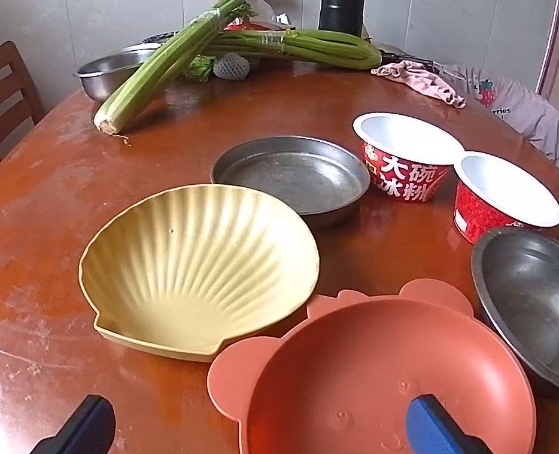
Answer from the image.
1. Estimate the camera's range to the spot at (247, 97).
Approx. 54.3 centimetres
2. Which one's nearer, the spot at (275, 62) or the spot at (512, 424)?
The spot at (512, 424)
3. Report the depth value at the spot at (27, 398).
Approx. 16.3 centimetres
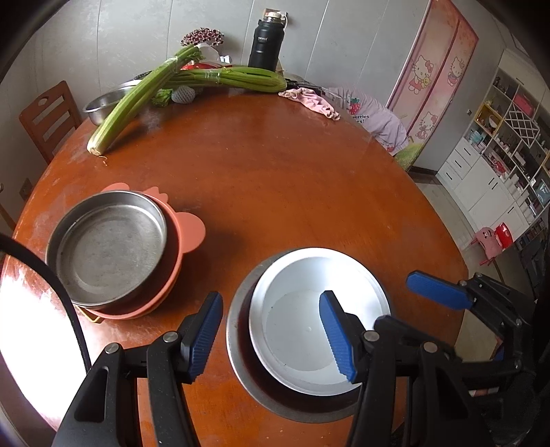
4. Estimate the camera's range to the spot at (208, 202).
Approx. 25.2 centimetres
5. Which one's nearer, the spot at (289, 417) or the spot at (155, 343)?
The spot at (155, 343)
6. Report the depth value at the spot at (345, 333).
Approx. 8.0 centimetres
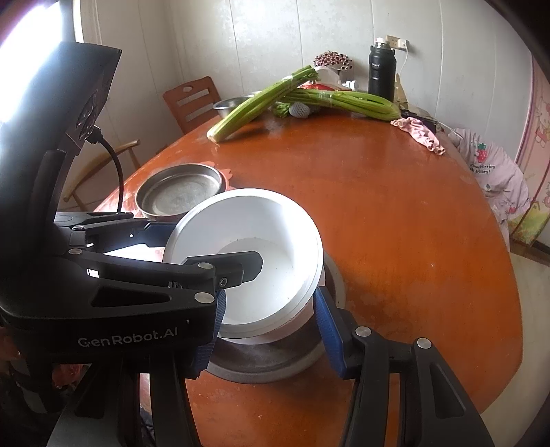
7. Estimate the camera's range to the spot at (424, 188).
Approx. 30.4 centimetres
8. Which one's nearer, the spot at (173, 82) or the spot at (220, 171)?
The spot at (220, 171)
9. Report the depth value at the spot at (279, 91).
Approx. 49.6 centimetres
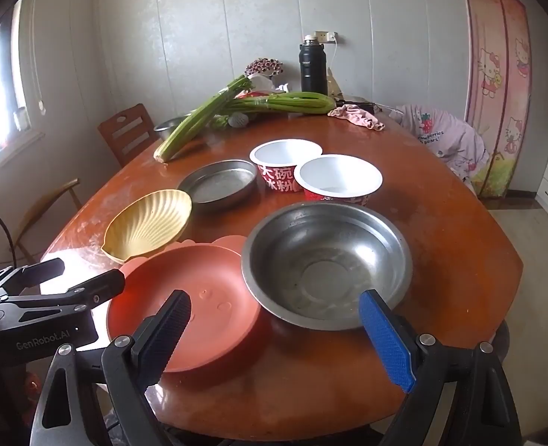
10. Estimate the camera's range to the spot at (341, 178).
Approx. 31.6 centimetres
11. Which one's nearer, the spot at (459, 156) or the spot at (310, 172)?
The spot at (310, 172)
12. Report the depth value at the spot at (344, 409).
Approx. 11.9 centimetres
